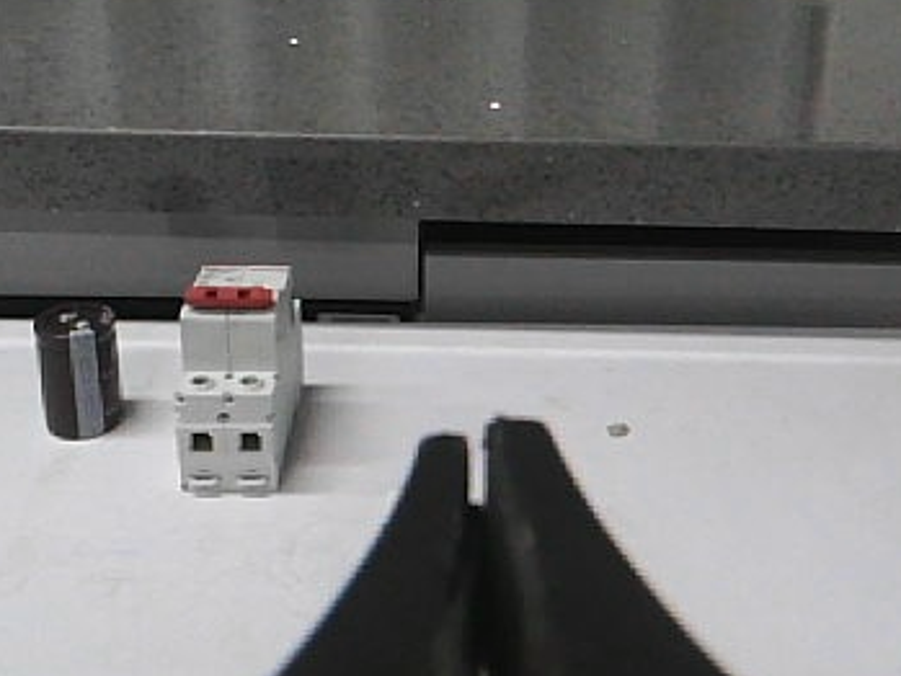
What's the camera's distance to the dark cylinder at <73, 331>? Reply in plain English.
Maybe 47.5 cm.
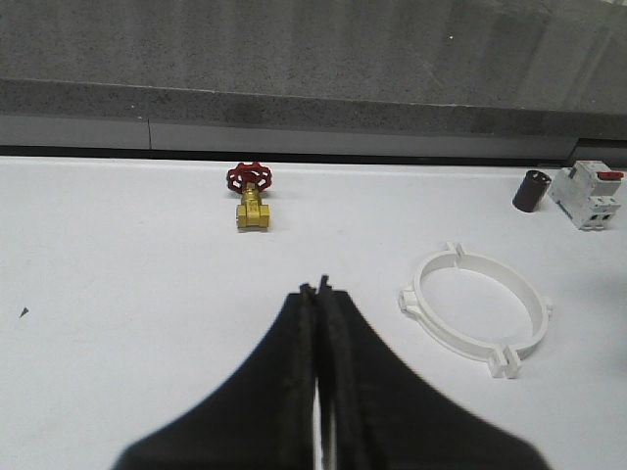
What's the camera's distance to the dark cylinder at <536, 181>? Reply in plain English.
Maybe 58.7 cm.
